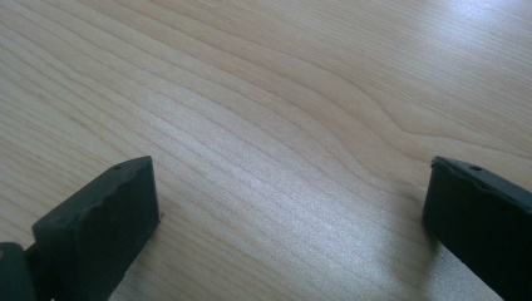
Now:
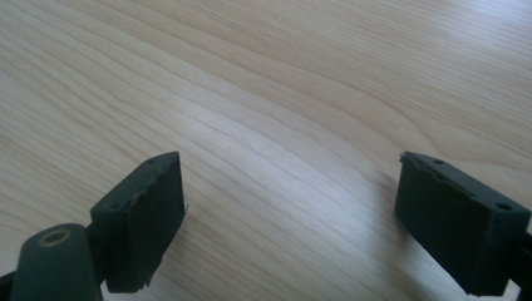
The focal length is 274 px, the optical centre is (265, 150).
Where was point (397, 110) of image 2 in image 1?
[360, 89]
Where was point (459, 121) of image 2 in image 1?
[418, 99]
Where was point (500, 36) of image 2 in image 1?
[454, 27]
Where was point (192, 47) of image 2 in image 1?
[159, 24]
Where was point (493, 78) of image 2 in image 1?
[449, 62]
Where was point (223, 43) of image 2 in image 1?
[192, 22]
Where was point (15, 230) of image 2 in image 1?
out of view
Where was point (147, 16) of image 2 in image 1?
out of view
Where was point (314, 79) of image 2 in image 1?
[280, 58]
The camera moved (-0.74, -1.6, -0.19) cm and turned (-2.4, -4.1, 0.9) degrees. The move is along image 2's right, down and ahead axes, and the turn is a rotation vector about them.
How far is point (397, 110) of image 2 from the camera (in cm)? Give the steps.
In image 1: (360, 89)
Lens distortion: small
Corrected for the turn = (360, 89) rotated by (2.4, 4.1, -0.9) degrees = (383, 73)
Disparity in y = 73 − 110 = -37 px
Pixels from centre = 73 − 150 = -77 px
Depth = (focal length × move down − pixels from centre × move ahead) ÷ disparity = (274 × (-1.6) − (-77) × (-0.19)) ÷ (-37) = (-438.4 − 14.63) ÷ (-37) = -453.03 ÷ (-37) = 12.2 cm
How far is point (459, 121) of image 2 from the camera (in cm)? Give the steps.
In image 1: (418, 99)
Lens distortion: small
Corrected for the turn = (418, 99) rotated by (2.4, 4.1, -0.9) degrees = (445, 82)
Disparity in y = 82 − 121 = -39 px
Pixels from centre = 82 − 150 = -68 px
Depth = (focal length × move down − pixels from centre × move ahead) ÷ disparity = (274 × (-1.6) − (-68) × (-0.19)) ÷ (-39) = (-438.4 − 12.92) ÷ (-39) = -451.32 ÷ (-39) = 11.6 cm
